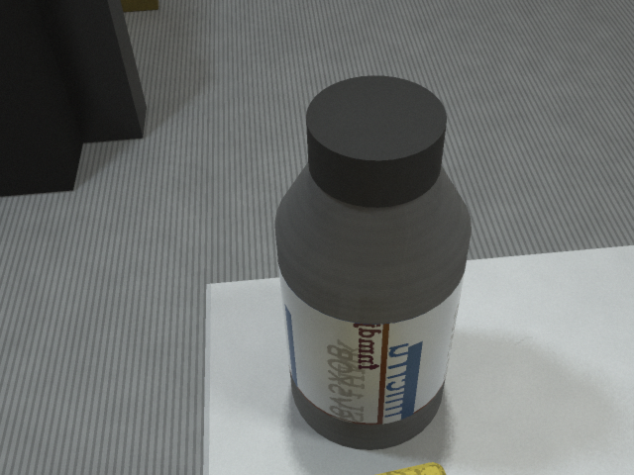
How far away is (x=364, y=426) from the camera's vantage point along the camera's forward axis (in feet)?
0.664

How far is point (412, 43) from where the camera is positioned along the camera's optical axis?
171.4 centimetres

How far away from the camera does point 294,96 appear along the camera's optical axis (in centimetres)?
157.9

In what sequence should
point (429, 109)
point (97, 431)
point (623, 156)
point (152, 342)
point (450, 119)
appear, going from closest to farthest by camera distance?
1. point (429, 109)
2. point (97, 431)
3. point (152, 342)
4. point (623, 156)
5. point (450, 119)

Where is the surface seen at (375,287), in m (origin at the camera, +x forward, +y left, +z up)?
(0.160, -0.013, -0.011)

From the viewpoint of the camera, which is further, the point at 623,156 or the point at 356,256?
the point at 623,156

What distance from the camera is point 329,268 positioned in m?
0.161

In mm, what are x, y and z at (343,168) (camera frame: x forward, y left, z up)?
(148, -5, 14)

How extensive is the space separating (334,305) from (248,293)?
0.306ft

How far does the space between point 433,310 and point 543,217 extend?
119.1 centimetres

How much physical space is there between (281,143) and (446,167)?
334 millimetres

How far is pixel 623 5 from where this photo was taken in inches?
71.03

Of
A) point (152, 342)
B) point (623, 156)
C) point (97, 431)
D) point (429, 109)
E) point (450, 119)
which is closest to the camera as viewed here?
point (429, 109)

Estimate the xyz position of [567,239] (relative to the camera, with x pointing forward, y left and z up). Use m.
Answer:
(1.258, -0.436, -0.004)

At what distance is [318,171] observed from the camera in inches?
6.10

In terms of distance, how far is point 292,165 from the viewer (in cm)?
141.8

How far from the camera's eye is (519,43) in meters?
1.699

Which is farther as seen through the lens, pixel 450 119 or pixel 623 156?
pixel 450 119

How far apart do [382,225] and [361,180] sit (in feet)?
0.041

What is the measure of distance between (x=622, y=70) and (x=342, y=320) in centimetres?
163.7

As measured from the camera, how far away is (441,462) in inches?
8.23

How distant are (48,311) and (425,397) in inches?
43.04

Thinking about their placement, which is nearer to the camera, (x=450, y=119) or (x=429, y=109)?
(x=429, y=109)
